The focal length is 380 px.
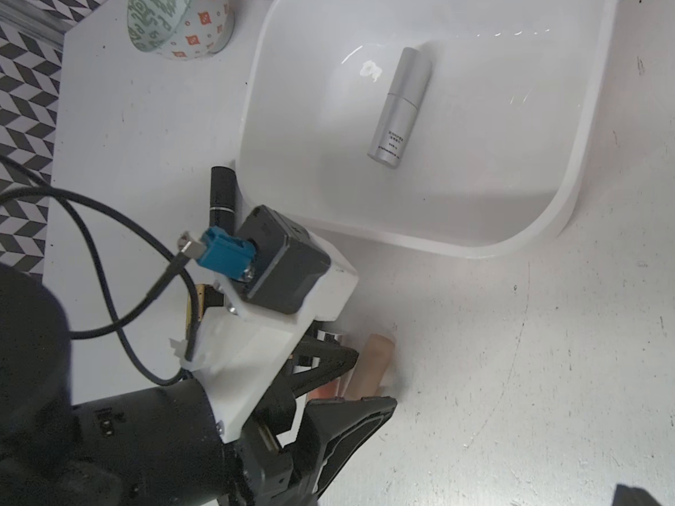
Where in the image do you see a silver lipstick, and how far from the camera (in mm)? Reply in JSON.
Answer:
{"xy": [401, 105], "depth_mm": 280}

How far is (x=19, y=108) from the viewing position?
2.402ft

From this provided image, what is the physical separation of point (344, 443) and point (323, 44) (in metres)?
0.29

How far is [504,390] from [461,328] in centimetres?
4.6

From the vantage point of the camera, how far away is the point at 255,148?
12.32 inches

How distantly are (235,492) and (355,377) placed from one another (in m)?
0.10

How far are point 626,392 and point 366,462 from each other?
0.595 ft

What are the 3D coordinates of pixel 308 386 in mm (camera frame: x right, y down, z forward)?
(-16, 83, 259)

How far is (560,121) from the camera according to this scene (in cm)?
21.4

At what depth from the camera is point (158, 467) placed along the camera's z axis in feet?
0.59

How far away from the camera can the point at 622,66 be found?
196 millimetres

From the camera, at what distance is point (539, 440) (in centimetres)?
19.6

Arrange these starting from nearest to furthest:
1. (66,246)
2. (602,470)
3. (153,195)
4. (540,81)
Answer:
(602,470)
(540,81)
(153,195)
(66,246)

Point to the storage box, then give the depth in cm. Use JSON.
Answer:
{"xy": [458, 251], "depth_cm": 18.2}

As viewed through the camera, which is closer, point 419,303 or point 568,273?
point 568,273

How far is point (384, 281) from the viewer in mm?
282

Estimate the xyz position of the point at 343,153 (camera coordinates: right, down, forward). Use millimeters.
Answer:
(9, -75, 326)

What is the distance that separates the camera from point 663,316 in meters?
0.16

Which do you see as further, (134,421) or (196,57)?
(196,57)
